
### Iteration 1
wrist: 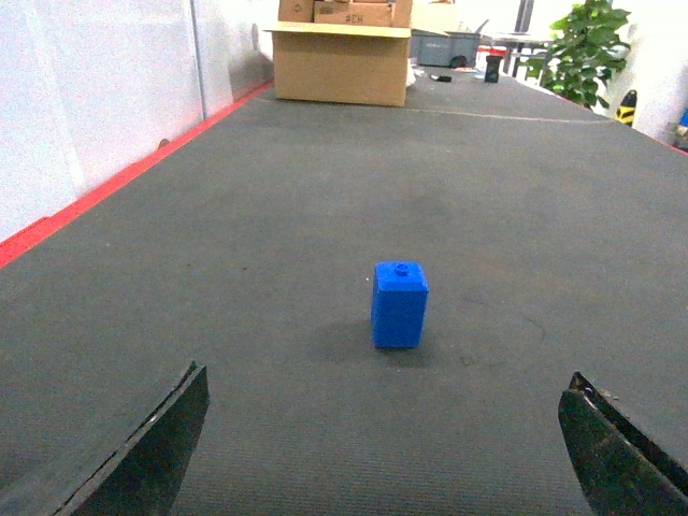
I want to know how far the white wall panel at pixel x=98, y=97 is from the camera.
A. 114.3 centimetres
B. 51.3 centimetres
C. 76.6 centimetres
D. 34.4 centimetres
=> C
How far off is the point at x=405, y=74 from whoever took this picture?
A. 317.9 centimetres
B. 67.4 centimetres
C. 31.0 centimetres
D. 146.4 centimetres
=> D
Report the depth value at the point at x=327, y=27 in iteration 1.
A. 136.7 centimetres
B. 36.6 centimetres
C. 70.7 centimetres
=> A

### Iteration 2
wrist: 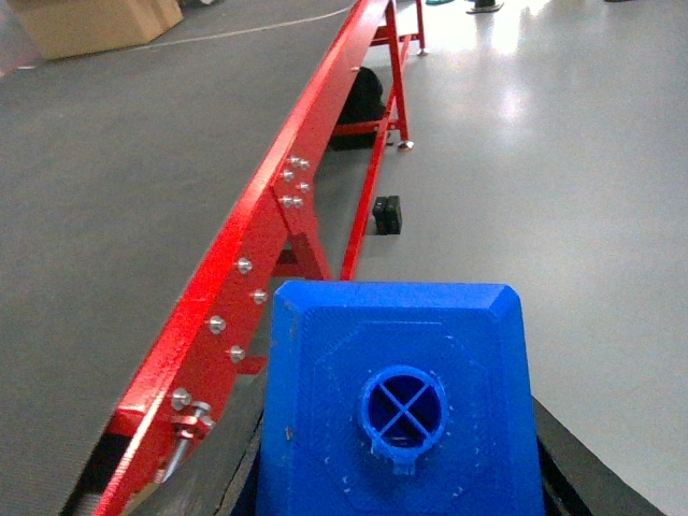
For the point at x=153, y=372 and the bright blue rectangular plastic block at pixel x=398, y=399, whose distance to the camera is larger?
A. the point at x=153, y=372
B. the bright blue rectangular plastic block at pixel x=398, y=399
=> A
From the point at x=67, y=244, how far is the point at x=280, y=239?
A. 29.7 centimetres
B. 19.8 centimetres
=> A
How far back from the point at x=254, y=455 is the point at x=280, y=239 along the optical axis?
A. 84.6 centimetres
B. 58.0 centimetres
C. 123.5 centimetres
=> B

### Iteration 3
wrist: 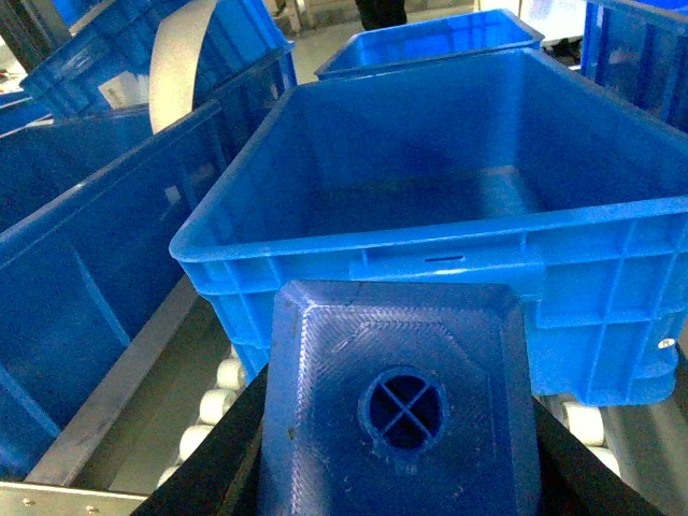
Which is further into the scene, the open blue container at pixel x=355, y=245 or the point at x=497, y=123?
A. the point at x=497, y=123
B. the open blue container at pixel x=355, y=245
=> A
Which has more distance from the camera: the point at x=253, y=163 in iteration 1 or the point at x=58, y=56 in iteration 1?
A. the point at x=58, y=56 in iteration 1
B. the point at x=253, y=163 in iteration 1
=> B
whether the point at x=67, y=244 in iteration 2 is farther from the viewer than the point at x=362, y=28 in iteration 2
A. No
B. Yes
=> A
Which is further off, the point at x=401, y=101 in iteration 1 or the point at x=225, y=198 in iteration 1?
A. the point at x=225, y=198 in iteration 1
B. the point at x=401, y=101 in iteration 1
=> B
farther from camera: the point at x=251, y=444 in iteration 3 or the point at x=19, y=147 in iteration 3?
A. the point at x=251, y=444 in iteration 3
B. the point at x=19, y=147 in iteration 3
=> B
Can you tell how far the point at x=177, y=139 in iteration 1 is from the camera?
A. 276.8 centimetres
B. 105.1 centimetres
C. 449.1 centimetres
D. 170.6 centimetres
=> B
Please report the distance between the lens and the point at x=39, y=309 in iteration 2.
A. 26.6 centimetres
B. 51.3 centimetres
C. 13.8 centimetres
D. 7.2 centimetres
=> B
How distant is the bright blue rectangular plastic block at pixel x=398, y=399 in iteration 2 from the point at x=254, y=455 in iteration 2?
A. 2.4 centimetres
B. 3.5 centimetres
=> A
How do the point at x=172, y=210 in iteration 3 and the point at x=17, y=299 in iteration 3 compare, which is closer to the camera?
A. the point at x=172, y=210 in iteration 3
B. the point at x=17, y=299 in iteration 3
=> B
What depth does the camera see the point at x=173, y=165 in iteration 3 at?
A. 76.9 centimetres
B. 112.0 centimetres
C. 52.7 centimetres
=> C
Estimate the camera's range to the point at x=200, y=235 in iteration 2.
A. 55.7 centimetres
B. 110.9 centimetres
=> A
